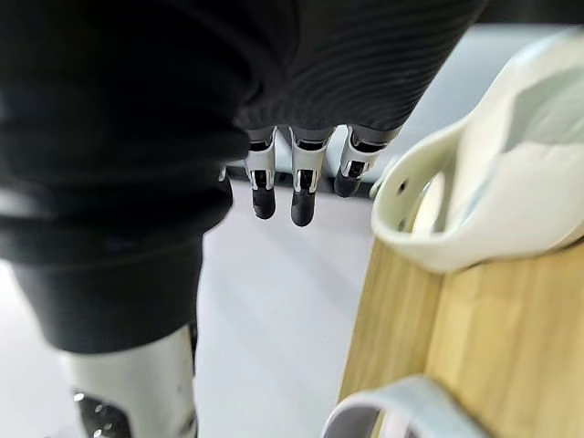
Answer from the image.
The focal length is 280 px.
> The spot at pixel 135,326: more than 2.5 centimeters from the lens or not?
Yes.
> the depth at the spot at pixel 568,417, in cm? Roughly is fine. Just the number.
12
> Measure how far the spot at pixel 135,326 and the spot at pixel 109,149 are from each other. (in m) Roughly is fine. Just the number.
0.04
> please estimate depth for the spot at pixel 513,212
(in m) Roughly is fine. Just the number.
0.13
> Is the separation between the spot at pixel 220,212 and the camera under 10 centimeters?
Yes.
